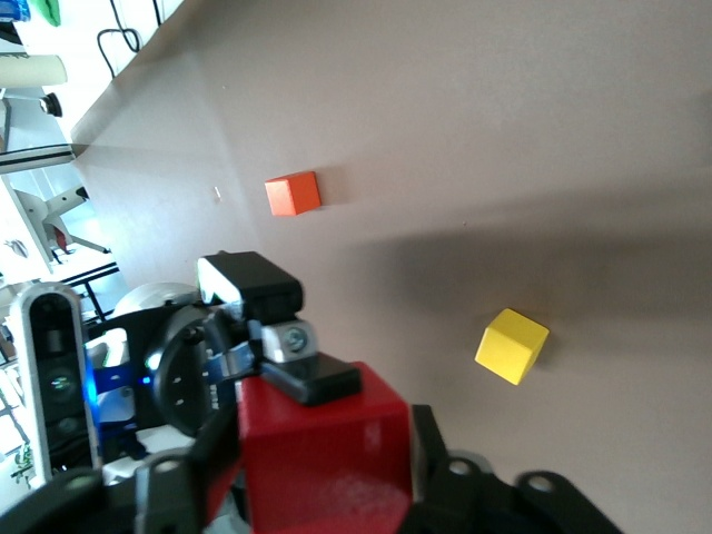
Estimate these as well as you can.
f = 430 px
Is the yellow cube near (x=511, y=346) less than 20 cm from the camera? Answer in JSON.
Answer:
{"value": false}
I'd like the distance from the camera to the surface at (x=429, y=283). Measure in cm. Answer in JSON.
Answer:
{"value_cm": 53.1}
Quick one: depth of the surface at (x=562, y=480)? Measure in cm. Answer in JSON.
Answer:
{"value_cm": 10.5}
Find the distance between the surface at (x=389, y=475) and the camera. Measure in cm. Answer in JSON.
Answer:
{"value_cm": 13.8}
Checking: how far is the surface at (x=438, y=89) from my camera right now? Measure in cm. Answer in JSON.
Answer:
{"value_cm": 43.2}
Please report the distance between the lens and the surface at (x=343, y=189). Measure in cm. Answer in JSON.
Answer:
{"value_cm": 57.1}
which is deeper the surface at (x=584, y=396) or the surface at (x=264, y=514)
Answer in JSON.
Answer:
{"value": "surface at (x=584, y=396)"}
